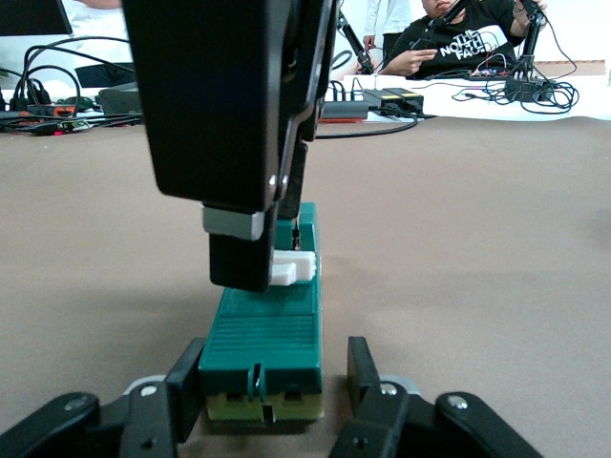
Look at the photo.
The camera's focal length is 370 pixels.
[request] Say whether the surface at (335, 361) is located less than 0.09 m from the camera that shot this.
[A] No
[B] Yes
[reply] A
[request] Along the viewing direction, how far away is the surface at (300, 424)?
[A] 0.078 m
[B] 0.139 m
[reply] B
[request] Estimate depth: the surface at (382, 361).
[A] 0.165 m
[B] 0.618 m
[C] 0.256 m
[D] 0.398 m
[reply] A
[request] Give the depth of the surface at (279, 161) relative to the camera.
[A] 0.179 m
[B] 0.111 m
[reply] B
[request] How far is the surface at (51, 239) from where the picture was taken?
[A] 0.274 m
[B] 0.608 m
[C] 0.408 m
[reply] A
